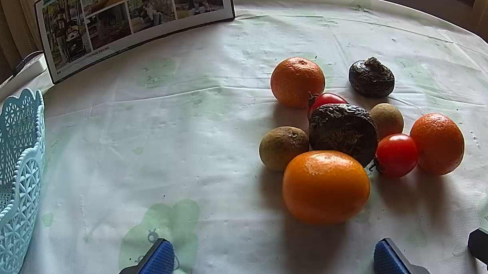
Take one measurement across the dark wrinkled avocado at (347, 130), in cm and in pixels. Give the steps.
True size ≈ 3.9 cm
Edges: (307, 117), (378, 140)
Size in pixels = √((378 − 307)² + (140 − 117)²) = 75 px
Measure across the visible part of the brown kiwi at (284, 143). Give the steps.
True size ≈ 2.8 cm
Edges: (262, 162), (302, 130)
Size in pixels = √((302 − 262)² + (162 − 130)²) = 51 px
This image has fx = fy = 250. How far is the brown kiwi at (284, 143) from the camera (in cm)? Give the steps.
Depth = focal length × true size ÷ size in pixels = 250 × 2.8 ÷ 51 = 13.7 cm
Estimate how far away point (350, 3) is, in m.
0.342
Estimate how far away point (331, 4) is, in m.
0.341
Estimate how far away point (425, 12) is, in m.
0.551
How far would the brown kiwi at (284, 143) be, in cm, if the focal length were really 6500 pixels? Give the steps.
Depth = focal length × true size ÷ size in pixels = 6500 × 2.8 ÷ 51 = 356.9 cm
